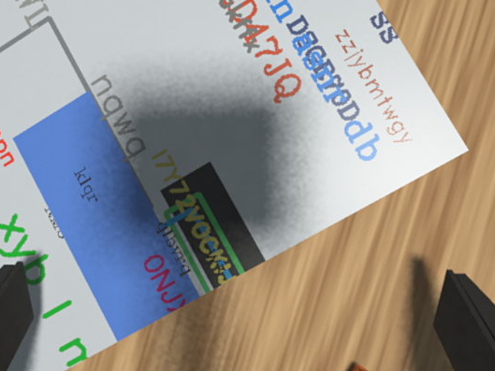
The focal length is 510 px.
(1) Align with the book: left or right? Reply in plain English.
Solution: That's left.
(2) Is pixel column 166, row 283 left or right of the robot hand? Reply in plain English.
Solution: Left, I think.
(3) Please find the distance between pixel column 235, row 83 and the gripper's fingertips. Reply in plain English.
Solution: 0.051 m in a straight line.
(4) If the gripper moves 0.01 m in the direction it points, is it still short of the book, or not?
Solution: yes
